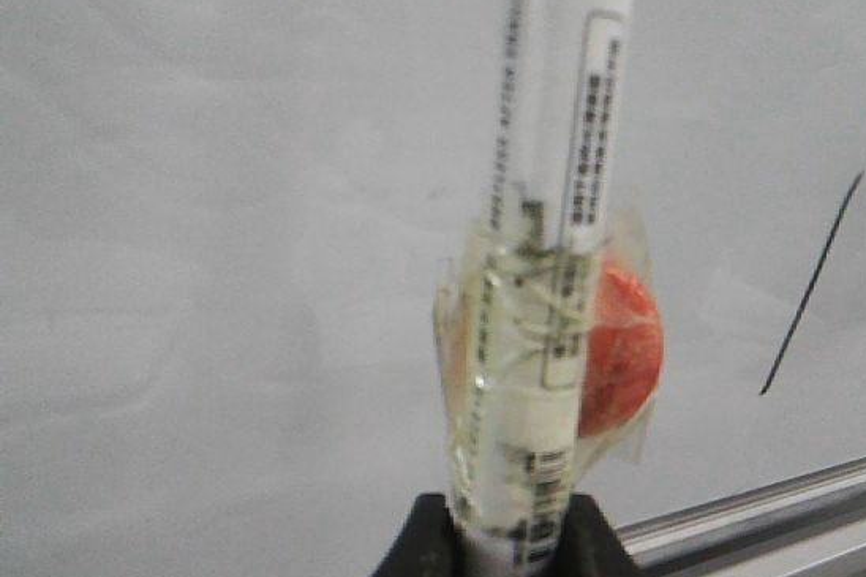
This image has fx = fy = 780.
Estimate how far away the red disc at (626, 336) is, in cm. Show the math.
Actual size: about 2.7 cm
Edge pixels: (617, 426), (633, 274)
Size in the image = sqrt((633 - 617)^2 + (426 - 274)^2) = 153 px
Depth = focal length * actual size / size in the image = 780 * 2.7 / 153 = 13.8 cm
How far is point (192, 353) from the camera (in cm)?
17.2
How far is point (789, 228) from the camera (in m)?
0.236
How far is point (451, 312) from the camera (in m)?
0.110
